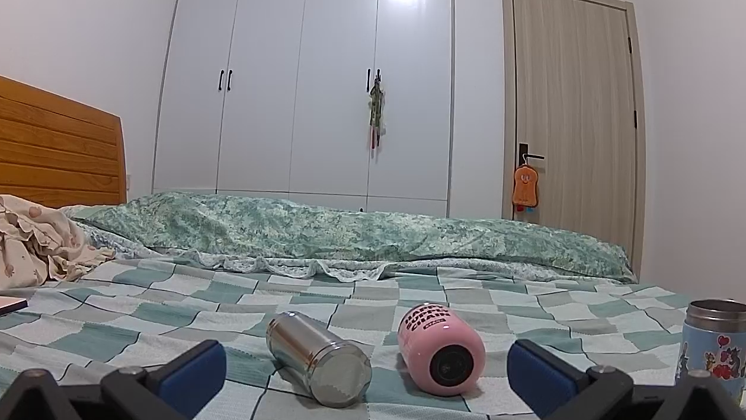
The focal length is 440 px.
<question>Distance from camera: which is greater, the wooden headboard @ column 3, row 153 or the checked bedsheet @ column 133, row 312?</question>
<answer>The wooden headboard</answer>
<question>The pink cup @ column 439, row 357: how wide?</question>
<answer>7.9 cm</answer>
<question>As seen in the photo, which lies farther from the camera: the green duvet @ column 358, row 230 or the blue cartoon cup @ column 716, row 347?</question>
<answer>The green duvet</answer>
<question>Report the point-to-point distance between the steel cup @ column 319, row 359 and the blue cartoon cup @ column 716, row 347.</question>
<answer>38.1 cm</answer>
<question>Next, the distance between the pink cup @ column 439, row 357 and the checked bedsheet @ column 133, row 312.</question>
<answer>48.9 cm</answer>
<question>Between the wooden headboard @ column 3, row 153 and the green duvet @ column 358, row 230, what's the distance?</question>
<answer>131.7 cm</answer>
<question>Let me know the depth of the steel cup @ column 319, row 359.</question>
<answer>39.6 cm</answer>
